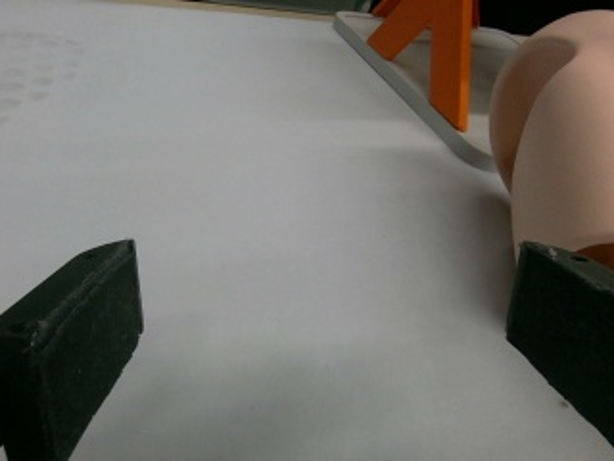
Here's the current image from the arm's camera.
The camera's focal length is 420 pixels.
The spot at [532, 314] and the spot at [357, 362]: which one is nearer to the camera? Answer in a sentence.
The spot at [532, 314] sits closer.
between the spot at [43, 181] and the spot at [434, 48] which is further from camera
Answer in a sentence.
It's the spot at [434, 48].
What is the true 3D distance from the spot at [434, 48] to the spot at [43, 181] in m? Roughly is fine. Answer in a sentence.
I'd say 0.25 m.
